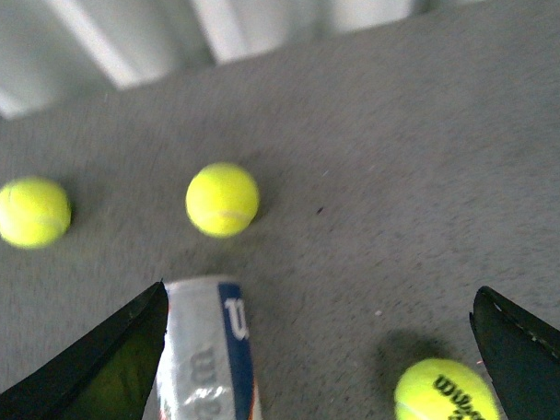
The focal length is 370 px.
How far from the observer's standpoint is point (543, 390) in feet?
0.247

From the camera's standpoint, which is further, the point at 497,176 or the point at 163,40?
the point at 163,40

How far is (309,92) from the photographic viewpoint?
433 millimetres

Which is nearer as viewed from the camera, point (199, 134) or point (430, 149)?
point (430, 149)

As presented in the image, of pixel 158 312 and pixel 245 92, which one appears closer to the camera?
pixel 158 312

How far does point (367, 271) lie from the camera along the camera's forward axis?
34.1cm

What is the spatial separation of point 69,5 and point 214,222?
255 mm

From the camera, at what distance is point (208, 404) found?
255 millimetres

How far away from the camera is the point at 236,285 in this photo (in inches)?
12.17

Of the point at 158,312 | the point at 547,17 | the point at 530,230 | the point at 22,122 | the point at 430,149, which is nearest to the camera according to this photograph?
the point at 158,312

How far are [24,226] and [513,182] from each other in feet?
1.569

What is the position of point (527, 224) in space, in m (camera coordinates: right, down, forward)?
(0.228, 0.013, 0.333)

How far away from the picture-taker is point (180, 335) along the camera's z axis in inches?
10.84

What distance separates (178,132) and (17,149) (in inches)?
8.62

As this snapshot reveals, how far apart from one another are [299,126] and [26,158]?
1.142 ft

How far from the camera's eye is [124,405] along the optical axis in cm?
7.9

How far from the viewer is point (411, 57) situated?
42.9 cm

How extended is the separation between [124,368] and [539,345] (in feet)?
0.289

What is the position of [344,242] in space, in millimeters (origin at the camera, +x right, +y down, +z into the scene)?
(62, 32, 355)

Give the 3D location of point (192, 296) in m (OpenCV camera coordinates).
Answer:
(-0.068, 0.068, 0.287)

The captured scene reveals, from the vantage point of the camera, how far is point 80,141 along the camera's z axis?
460 millimetres

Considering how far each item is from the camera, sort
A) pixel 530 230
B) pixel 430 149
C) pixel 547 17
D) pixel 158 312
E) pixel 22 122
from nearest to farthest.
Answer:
1. pixel 158 312
2. pixel 530 230
3. pixel 430 149
4. pixel 547 17
5. pixel 22 122

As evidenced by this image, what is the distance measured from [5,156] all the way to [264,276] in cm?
38.2
